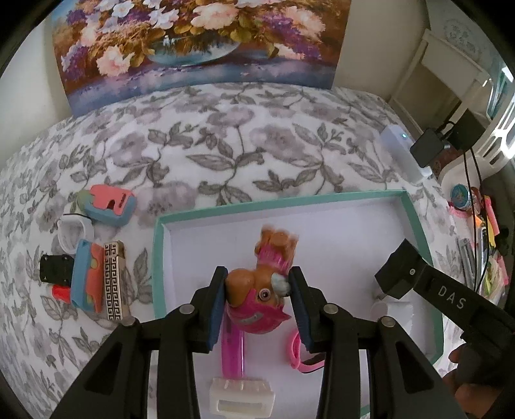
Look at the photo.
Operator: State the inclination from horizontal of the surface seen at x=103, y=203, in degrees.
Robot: 4°
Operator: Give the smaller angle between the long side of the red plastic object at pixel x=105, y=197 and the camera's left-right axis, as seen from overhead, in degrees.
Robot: 14°
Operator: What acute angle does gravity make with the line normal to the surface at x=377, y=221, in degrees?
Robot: 2°
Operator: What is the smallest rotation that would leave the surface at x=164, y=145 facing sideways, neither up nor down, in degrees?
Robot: 90°
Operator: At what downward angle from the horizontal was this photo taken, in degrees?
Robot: 63°
